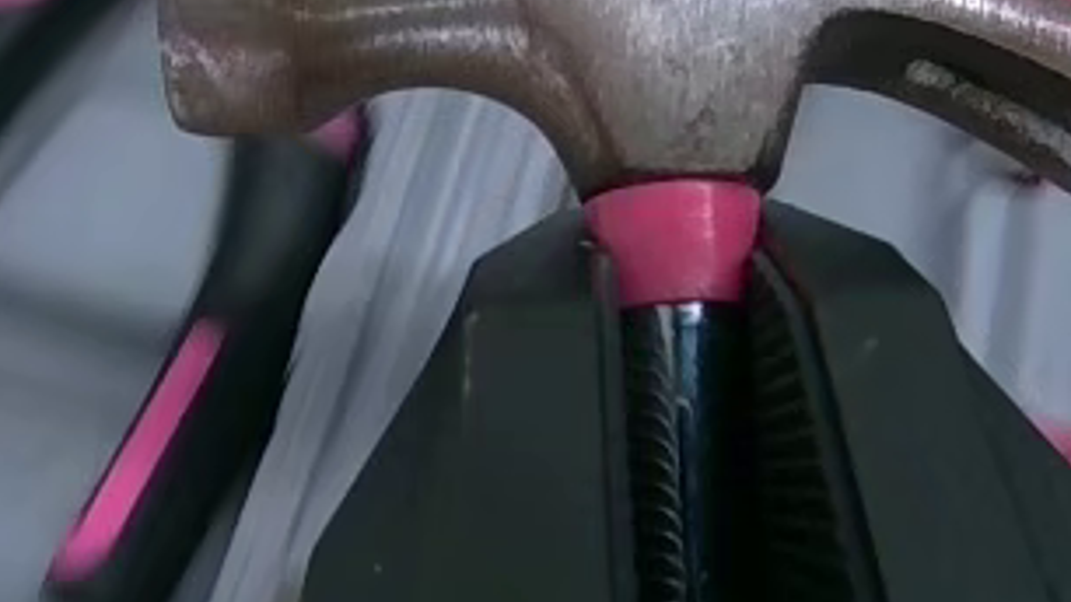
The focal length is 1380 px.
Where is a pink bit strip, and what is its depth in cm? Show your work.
Position in the image: (677, 236)
Edges: (602, 248), (752, 236)
Size in the image = √((752 - 602)² + (248 - 236)²) = 150 px
Actual size ≈ 1.0 cm
Depth = focal length × actual size / size in the image = 1380 × 1.0 / 150 = 9.2 cm
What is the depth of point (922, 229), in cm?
18.0
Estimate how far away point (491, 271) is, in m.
0.091
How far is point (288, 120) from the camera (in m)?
0.101
